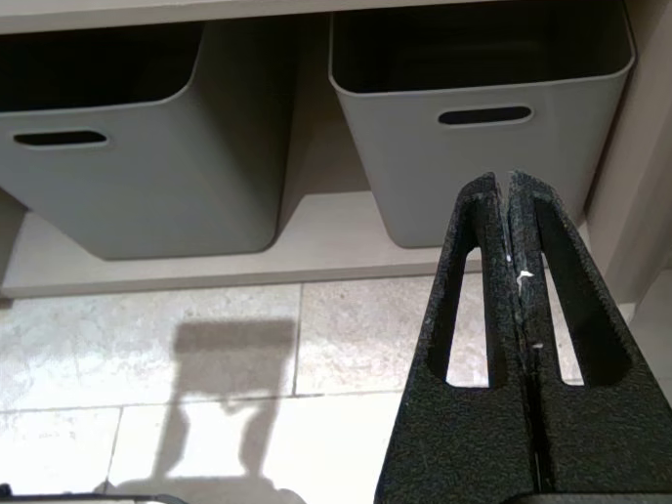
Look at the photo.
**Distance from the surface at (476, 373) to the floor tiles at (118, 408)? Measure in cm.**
Roughly 43.0 centimeters.

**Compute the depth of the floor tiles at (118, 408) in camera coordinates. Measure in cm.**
Roughly 82.6 centimeters.

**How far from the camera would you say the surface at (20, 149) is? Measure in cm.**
Roughly 64.0 centimeters.

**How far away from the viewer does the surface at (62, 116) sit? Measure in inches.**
Roughly 23.1 inches.

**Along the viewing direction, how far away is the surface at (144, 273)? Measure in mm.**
Roughly 864 millimeters.

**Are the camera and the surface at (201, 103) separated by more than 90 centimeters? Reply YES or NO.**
NO.

